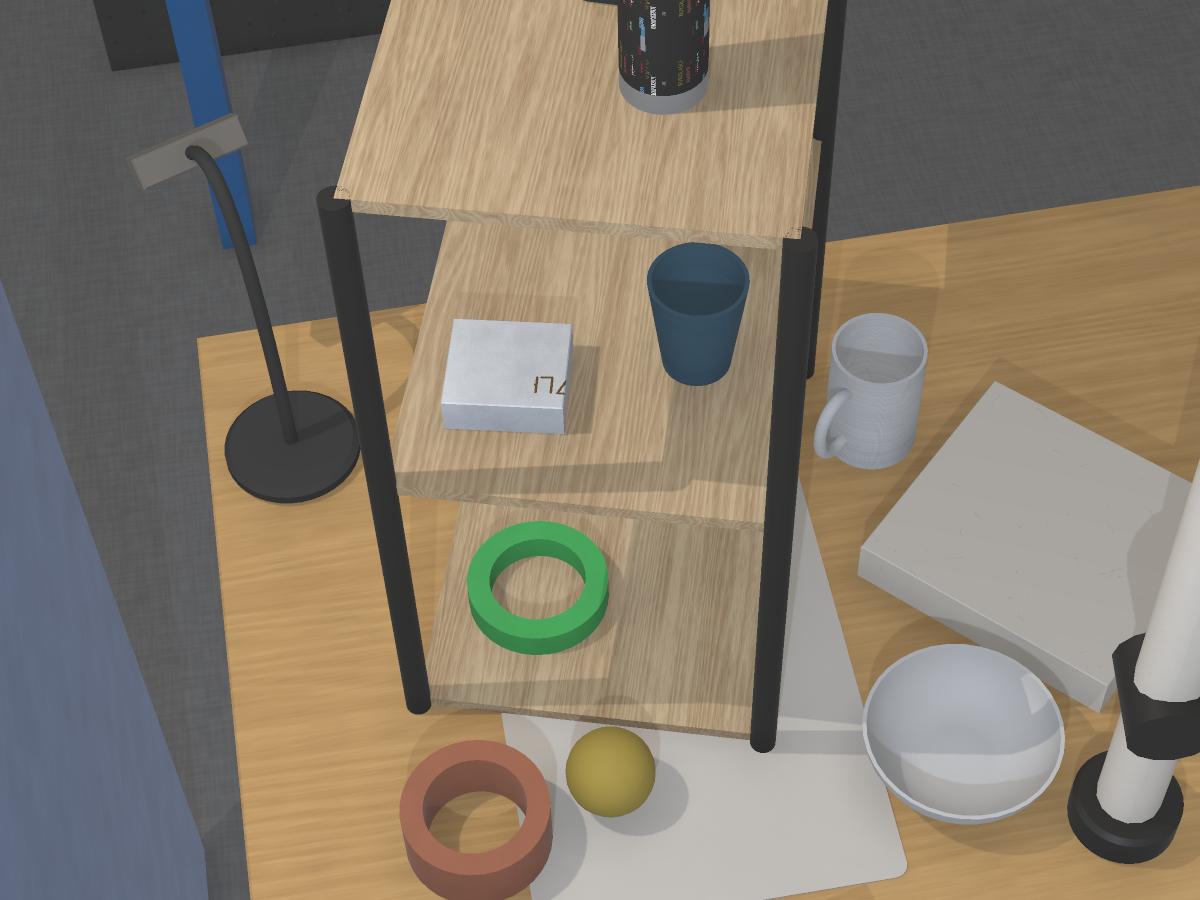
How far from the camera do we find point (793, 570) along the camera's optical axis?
69.79 inches

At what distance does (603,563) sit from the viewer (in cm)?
173.9

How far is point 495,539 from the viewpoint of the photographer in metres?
1.75

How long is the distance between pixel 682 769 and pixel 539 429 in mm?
324

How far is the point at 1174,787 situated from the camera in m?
1.61

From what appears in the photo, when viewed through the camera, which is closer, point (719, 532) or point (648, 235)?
point (648, 235)

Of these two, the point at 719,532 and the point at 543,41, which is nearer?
the point at 543,41

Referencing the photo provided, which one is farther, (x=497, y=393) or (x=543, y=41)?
(x=497, y=393)

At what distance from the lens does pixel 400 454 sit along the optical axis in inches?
58.73

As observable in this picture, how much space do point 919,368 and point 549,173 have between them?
0.57 metres

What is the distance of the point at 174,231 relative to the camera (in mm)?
3305

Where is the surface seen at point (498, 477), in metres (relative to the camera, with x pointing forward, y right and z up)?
(1.478, -0.068, -0.018)

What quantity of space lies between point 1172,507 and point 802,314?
60.6 cm

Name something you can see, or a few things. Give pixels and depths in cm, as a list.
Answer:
- bowl [963,733]: 167.4 cm
- ball [610,771]: 159.5 cm

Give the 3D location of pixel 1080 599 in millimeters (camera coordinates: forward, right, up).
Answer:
(1703, 372, -116)

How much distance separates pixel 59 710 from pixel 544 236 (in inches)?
22.82

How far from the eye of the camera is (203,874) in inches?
103.62

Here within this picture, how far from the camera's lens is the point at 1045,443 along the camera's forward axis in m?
1.79
